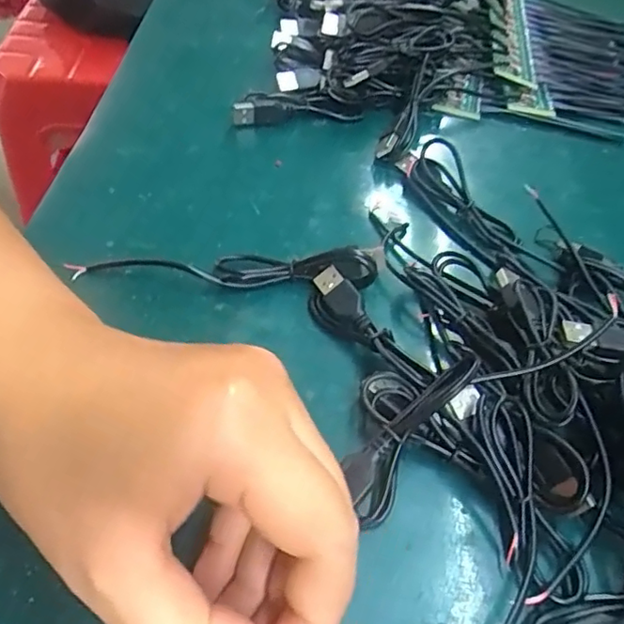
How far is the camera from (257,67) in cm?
39.6

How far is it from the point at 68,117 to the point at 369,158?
62.4cm

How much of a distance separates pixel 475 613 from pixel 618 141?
0.32 metres

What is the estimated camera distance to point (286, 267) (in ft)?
0.92

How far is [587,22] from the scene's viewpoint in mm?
455

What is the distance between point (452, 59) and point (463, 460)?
28.7cm

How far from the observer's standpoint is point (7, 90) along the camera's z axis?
2.733ft

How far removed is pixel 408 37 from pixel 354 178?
0.381 feet

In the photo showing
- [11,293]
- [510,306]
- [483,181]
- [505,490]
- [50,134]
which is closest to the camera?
[11,293]

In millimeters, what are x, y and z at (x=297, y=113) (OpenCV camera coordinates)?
(-9, -127, 374)

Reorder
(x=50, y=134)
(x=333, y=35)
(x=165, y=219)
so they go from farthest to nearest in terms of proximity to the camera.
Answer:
(x=50, y=134) > (x=333, y=35) > (x=165, y=219)

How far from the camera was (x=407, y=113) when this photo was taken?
0.36 m

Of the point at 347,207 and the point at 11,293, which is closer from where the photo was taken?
the point at 11,293

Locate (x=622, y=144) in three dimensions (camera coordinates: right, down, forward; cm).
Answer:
(20.5, -11.1, 38.5)

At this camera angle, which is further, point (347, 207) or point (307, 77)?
point (307, 77)

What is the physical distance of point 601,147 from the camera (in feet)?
1.24

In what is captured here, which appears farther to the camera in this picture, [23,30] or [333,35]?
[23,30]

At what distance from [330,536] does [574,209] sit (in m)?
0.26

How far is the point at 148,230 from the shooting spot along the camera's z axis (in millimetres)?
300

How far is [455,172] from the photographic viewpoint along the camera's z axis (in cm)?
32.3

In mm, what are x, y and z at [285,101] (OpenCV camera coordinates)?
(-17, -133, 369)

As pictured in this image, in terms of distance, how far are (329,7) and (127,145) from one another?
0.17 m

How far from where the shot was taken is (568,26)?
1.496ft
